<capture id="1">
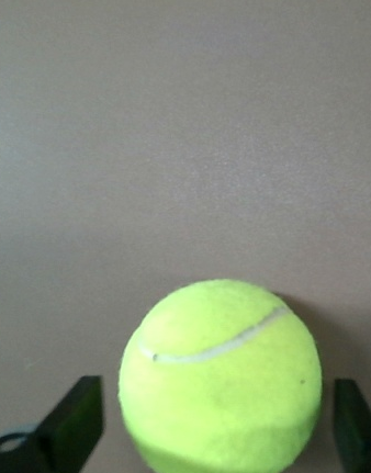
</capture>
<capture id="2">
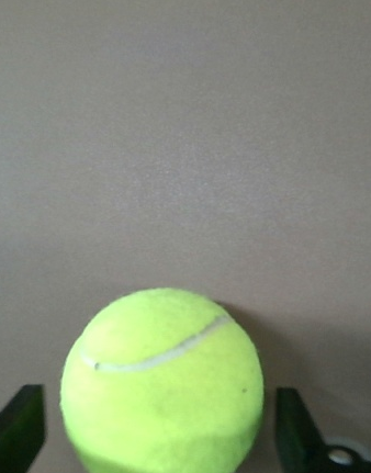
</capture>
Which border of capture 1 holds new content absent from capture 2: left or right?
left

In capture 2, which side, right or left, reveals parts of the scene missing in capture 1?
right

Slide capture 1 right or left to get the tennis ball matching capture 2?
left

